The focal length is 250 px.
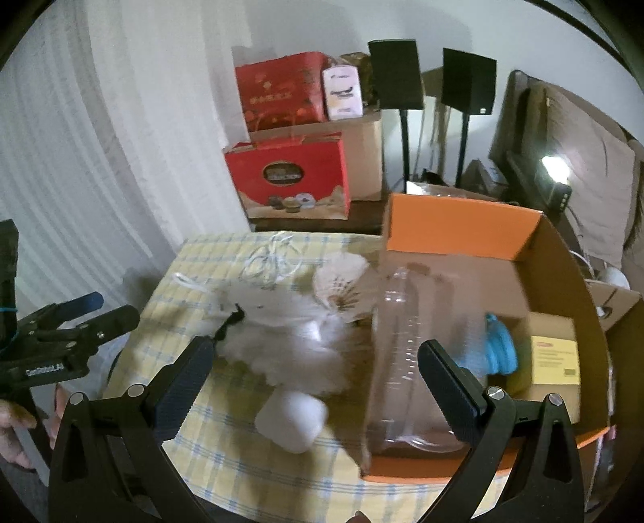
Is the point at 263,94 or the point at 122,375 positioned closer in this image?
the point at 122,375

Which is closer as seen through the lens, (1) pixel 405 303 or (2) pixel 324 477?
(2) pixel 324 477

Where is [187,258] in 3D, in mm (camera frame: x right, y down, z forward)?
(-236, -16, 418)

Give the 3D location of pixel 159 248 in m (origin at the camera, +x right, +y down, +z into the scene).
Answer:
(-0.338, -0.040, 0.465)

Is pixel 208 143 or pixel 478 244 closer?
pixel 478 244

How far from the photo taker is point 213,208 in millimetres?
543

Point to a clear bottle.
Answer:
(403,342)

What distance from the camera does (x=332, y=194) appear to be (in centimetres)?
64.1

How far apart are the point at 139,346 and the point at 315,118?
644 mm

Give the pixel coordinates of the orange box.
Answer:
(564, 282)

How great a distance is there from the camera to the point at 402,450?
0.567ft

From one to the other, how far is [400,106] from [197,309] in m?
0.712

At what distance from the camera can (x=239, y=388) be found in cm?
24.4

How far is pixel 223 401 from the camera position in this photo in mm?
234

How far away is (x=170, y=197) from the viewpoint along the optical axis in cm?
40.9

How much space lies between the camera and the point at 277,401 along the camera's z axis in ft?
0.706

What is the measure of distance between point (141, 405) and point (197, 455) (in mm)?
224

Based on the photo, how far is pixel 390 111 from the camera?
2.534 feet

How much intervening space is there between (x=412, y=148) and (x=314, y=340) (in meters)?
0.969
